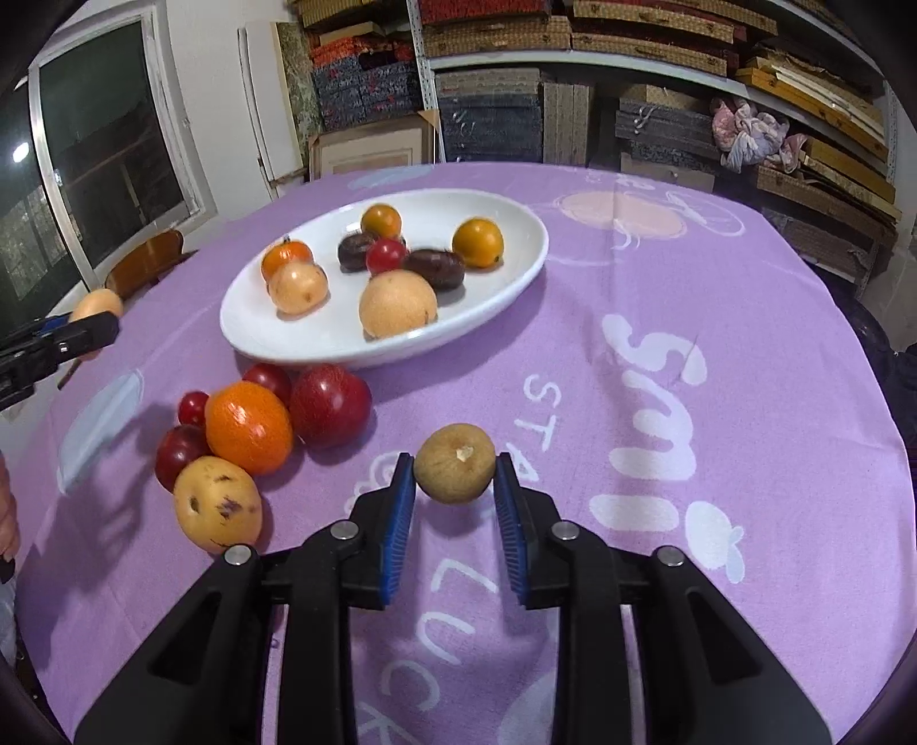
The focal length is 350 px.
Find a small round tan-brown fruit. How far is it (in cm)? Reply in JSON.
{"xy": [457, 461], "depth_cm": 11.0}
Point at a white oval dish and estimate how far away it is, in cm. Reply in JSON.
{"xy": [326, 334], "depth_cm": 22.4}
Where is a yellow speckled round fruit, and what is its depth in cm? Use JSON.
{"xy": [475, 242], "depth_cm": 23.6}
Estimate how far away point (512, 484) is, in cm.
10.2
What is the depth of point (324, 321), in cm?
23.6
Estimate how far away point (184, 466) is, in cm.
13.8
